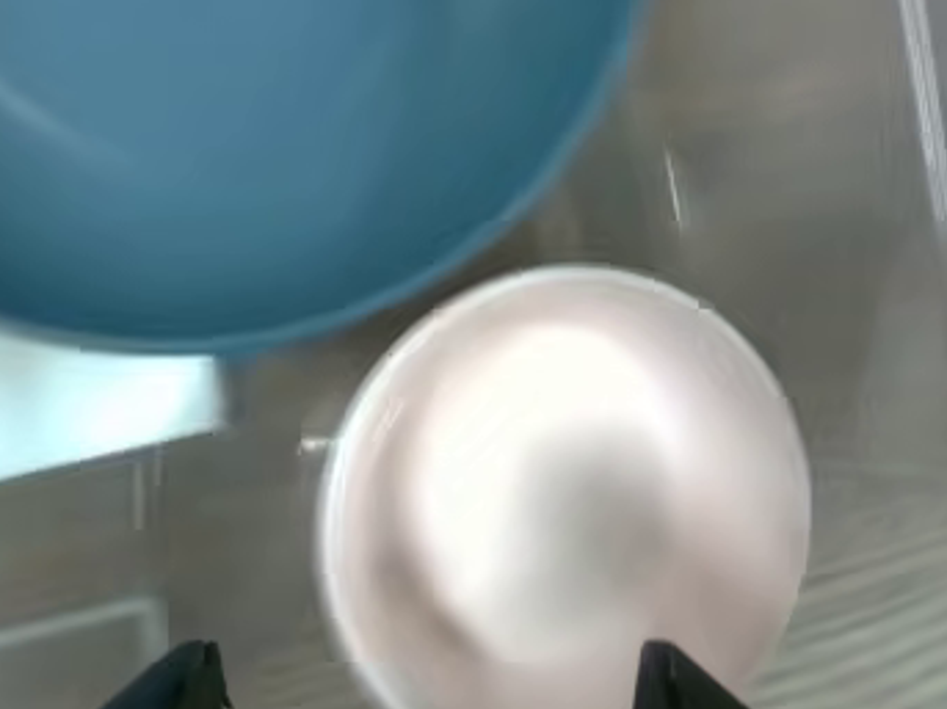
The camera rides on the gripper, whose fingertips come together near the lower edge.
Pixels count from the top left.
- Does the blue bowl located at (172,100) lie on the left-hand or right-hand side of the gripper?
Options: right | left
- left
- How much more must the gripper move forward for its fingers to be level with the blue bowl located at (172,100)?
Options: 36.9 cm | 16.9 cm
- 16.9 cm
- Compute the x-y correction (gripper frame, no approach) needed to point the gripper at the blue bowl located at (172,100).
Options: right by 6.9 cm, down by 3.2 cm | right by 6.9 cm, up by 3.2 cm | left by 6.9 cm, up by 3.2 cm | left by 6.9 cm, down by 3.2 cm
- left by 6.9 cm, up by 3.2 cm
